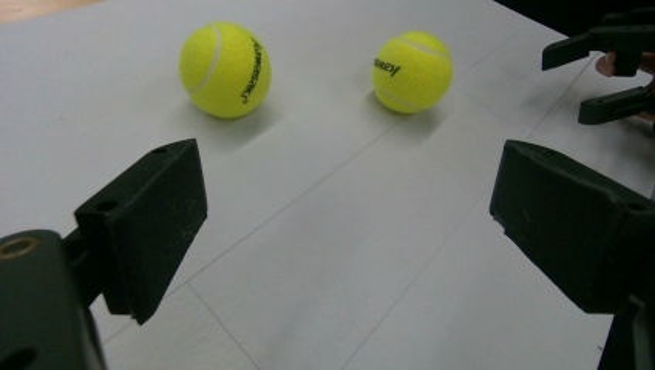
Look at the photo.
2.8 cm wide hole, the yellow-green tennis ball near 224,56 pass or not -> no
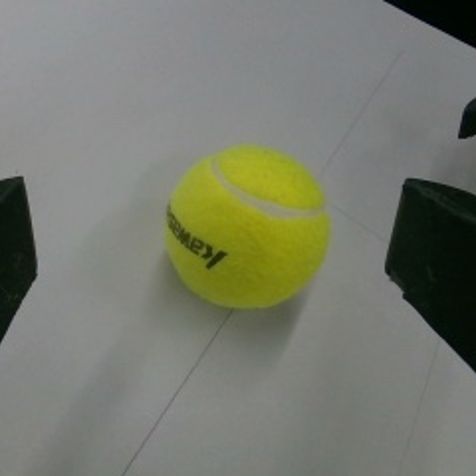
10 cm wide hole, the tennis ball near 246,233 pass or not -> yes
